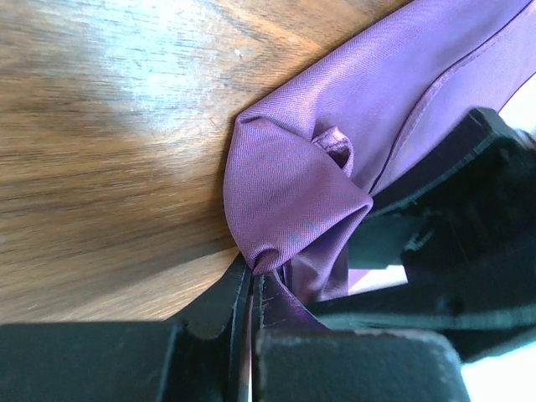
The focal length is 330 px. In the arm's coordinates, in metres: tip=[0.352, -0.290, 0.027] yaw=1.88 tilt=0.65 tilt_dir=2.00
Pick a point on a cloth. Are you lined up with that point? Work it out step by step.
Cloth: pixel (327, 141)
Where the gripper would land if it went straight down: (239, 239)
Error right in the image ≈ 0.039 m
Error up in the image ≈ 0.044 m
Image right, in the arm's axes = (cos(yaw), sin(yaw)) = (cos(1.88), sin(1.88)) = (-0.304, 0.953)
Image up, in the arm's axes = (-sin(yaw), cos(yaw)) = (-0.953, -0.304)
Move = error right * image right + error up * image up = 0.039 * (-0.304, 0.953) + 0.044 * (-0.953, -0.304) = (-0.054, 0.024) m
New position = tip + move = (0.352, -0.290) + (-0.054, 0.024) = (0.298, -0.266) m
Length of the move = sqrt((-0.054)^2 + 0.024^2) = 0.059 m
Lined up (within 0.02 m)? 0.059 >= 0.02, so no
